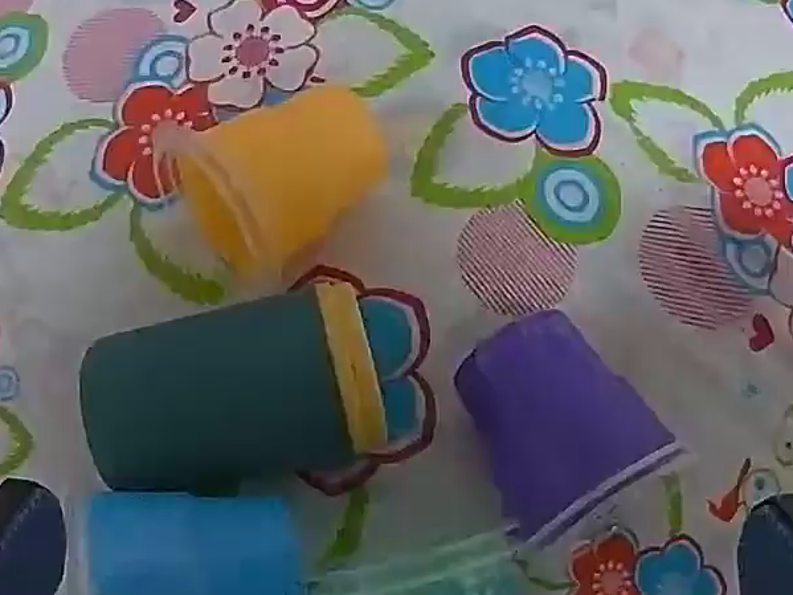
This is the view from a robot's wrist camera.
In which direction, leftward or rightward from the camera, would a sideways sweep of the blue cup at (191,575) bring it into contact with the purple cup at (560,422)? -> Rightward.
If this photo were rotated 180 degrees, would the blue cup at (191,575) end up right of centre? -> Yes.
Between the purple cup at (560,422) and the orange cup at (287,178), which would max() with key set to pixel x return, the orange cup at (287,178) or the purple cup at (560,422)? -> The purple cup.
